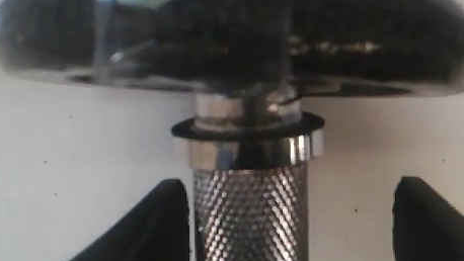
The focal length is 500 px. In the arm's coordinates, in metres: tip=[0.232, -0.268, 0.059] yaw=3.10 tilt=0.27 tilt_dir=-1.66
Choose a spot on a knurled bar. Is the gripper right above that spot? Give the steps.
Knurled bar: pixel (250, 256)
Going straight down, the gripper lands at: (290, 214)
Offset right in the image: about -0.008 m
Offset up in the image: about 0.000 m
Image right, in the arm's axes = (cos(yaw), sin(yaw)) = (cos(3.10), sin(3.10)) = (-0.999, 0.042)
Image up, in the arm's axes = (-sin(yaw), cos(yaw)) = (-0.042, -0.999)
Move = offset right * image right + offset up * image up = -0.008 * (-0.999, 0.042) + 0.000 * (-0.042, -0.999) = (0.008, 0.000) m
Goal = tip + move = (0.232, -0.268) + (0.008, 0.000) = (0.240, -0.268) m
Distance to move = sqrt(0.008^2 + 0.000^2) = 0.008 m
Lined up (within 0.02 m)? 0.008 < 0.02, so yes
